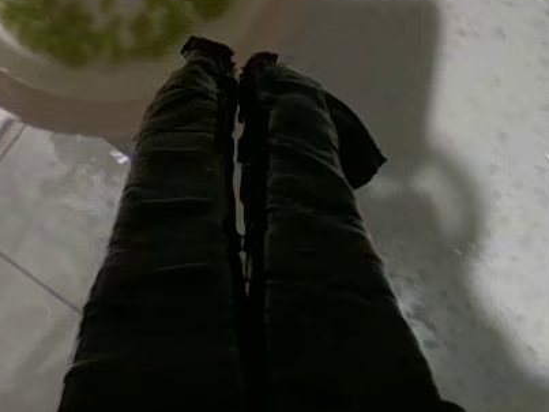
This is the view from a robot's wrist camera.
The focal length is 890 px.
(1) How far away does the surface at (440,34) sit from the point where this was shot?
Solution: 30.5 centimetres
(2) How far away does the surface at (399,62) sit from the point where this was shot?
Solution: 30.5 centimetres
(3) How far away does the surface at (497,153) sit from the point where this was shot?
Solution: 31.6 centimetres
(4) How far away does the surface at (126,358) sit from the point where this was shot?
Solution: 8.2 centimetres
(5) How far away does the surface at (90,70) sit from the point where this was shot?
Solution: 27.5 centimetres
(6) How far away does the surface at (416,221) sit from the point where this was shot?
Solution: 31.9 centimetres
